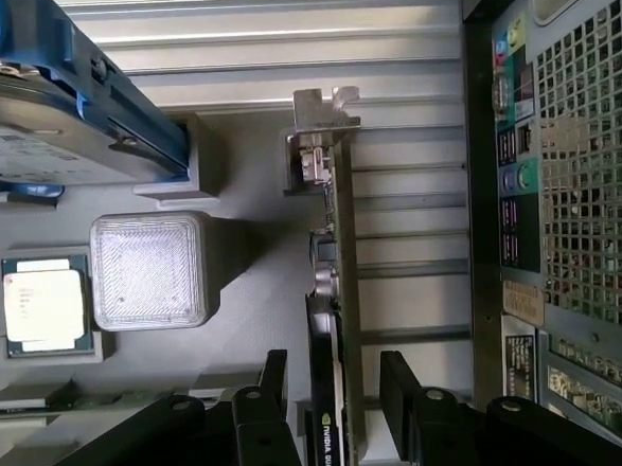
Query: Let me know the depth of the point at (87,381). In m, please. Just the number.
Result: 0.237
Query: Compute the norm of the vector from the point at (87,381) to the grey plastic tray at pixel (252,293). In m, please. Just the number.
Result: 0.108
Query: In this image, is the point at (361,200) over 0.14 m away from the camera? (Y/N)
Result: Y
Query: distance camera the flat green-and-black gpu at pixel (340,282)
In m, please. Just the number.
Result: 0.166
